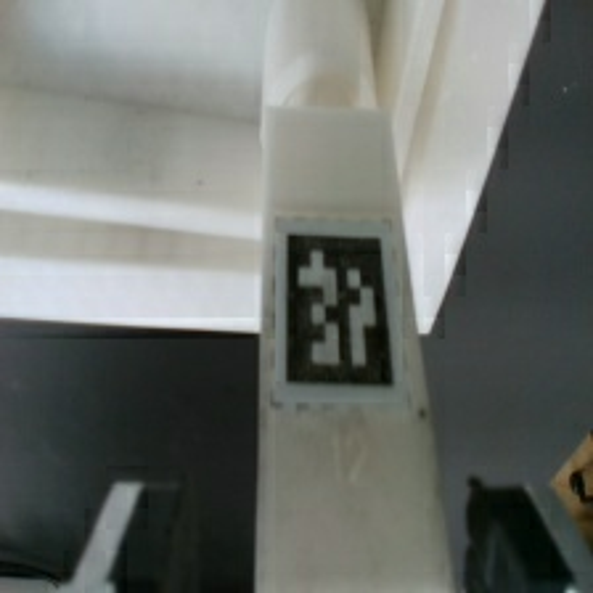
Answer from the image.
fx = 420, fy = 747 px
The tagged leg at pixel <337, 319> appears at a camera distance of 81 mm.
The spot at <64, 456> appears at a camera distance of 273 mm.
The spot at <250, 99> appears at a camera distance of 145 mm.
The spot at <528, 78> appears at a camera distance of 148 mm.
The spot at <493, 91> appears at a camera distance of 114 mm.
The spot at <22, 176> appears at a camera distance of 126 mm.
